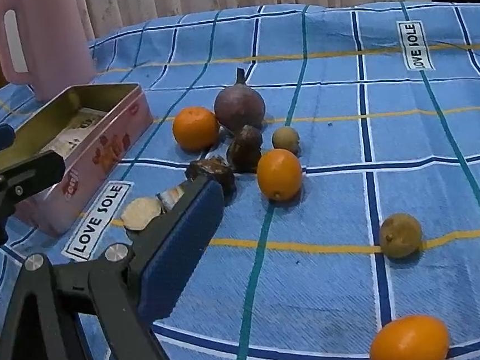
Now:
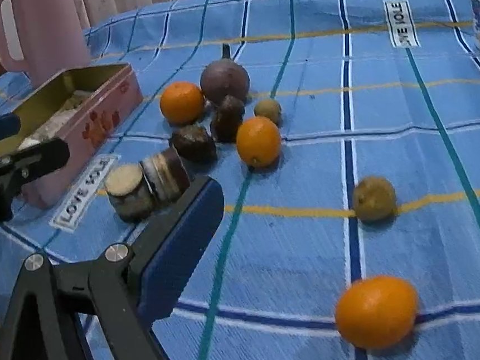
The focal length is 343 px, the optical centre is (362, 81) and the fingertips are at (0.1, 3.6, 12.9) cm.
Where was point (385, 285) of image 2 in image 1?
[418, 323]
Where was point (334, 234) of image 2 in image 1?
[362, 272]
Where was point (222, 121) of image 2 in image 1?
[240, 151]
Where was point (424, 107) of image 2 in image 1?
[443, 137]
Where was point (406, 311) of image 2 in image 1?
[438, 348]
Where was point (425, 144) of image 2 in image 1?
[447, 177]
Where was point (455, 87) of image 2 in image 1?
[472, 114]
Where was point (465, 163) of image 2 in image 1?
out of view
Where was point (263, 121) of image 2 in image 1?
[283, 153]
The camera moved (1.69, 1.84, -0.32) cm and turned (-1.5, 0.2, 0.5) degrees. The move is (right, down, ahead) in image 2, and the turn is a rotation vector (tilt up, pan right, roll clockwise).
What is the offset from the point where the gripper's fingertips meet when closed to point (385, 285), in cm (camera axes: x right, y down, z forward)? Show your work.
Match in image 1: (418, 323)
Lens distortion: too large to triangulate
Depth ~ 13.3 cm
Right of the camera ~ 1.0 cm
Down from the camera ~ 9.1 cm
Offset = (right, down, depth) - fingertips = (1.0, 9.1, 13.3) - (0.1, 3.6, 12.9) = (0.9, 5.5, 0.4) cm
Would closing now pinch that exact spot? no
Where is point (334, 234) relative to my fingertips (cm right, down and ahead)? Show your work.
Match in image 1: (362, 272)
Lens distortion: too large to triangulate
Depth ~ 18.8 cm
Right of the camera ~ -1.6 cm
Down from the camera ~ 9.1 cm
Offset = (right, down, depth) - fingertips = (-1.6, 9.1, 18.8) - (0.1, 3.6, 12.9) = (-1.7, 5.5, 5.9) cm
Would closing now pinch that exact spot? no
